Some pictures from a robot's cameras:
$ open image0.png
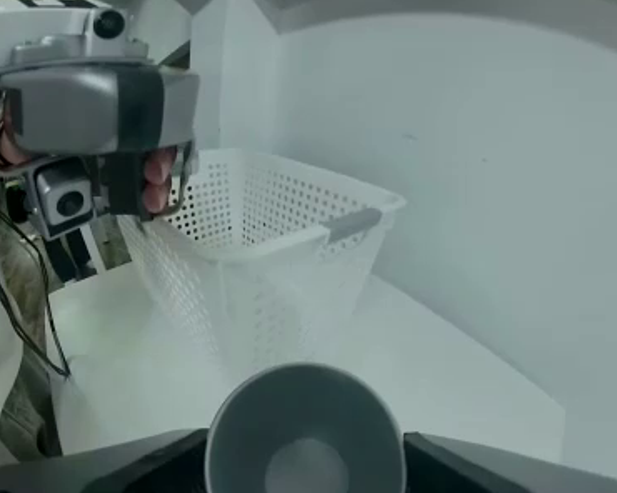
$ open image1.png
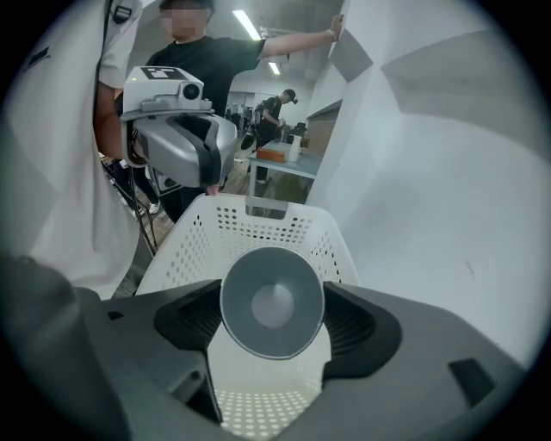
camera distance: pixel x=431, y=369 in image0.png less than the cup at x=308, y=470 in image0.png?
no

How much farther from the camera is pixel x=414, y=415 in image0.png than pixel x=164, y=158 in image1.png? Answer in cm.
21.2 cm

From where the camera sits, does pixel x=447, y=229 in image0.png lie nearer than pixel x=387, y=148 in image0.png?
yes

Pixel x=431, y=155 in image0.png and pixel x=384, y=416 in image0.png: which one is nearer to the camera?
pixel x=384, y=416 in image0.png

